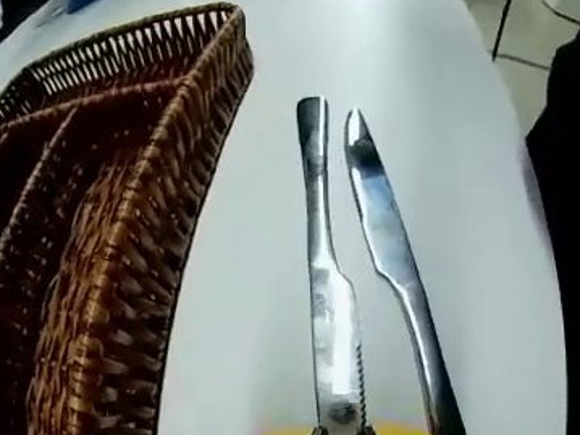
In this picture, how far from the camera is the spot at column 65, row 285 in millimetres? No need to be exact. Answer in JSON.
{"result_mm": 155}
Along the viewing direction, how far away is the spot at column 482, row 356 in millimetres? No need to be exact. Answer in JSON.
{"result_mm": 118}
how far between the spot at column 482, row 356 and the spot at column 238, row 41
Give it in millimetres. No need to be exact. Answer in JSON.
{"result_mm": 222}
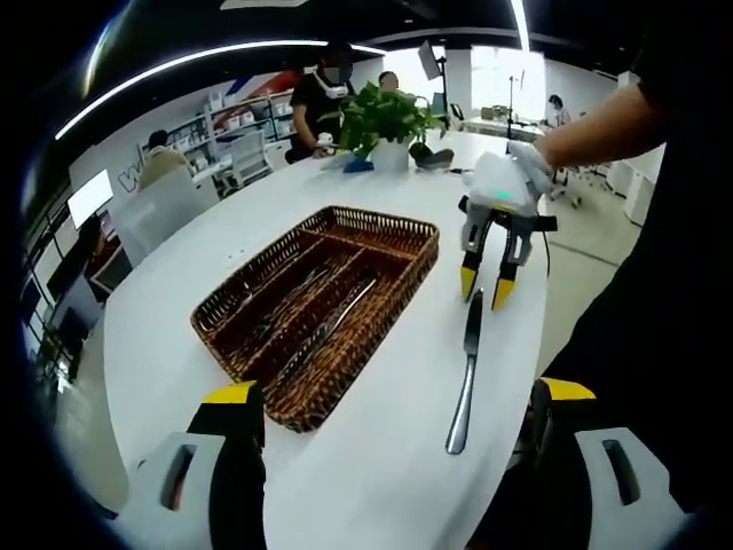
In this picture, how far from the camera is the spot at column 267, row 118 in millimetres? No need to be exact. Answer in JSON.
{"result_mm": 2723}
Along the viewing direction, how far away is the spot at column 217, row 198 in millimetres? No need to be exact. Answer in JSON.
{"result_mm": 2194}
how far between the spot at column 404, row 125 and the spot at column 217, row 198
Give it in millimetres. No need to be exact. Answer in JSON.
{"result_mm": 2662}
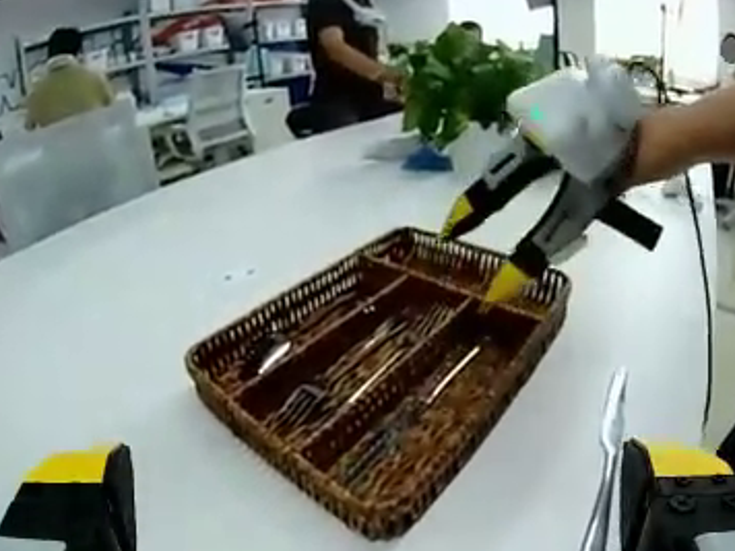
In this picture, how far from the camera is the spot at column 308, row 349 in millimetres? No need to be exact. Answer in JSON.
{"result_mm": 408}
Along the viewing direction, how far away is the spot at column 129, row 141 in millimetres? No need to be exact. Answer in JSON.
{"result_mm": 1024}
how far between the spot at column 577, row 329 and the spot at column 38, row 15
Give it in millimetres. No need to be exact. Answer in JSON.
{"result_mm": 5584}
